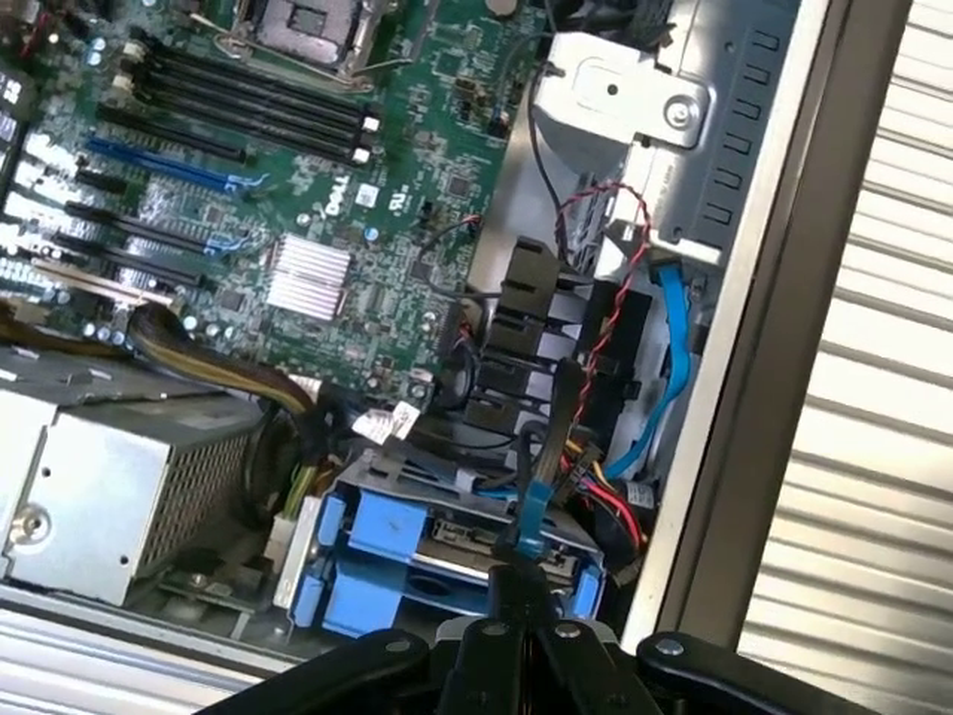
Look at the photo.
Can the hand, opened 0.8 inches, get around the finned heatsink seen at (310, 277)? Write 1 for yes and 0 for no.
0
how far away is the white Dell logo seen at (341, 194) from the camera in this shot
Give it in inches. A rough figure will do. Don't use digits.
Fifteen inches
Figure out whether the green motherboard seen at (417, 224) or the disk seen at (390, 532) is nearer the camera.
The disk
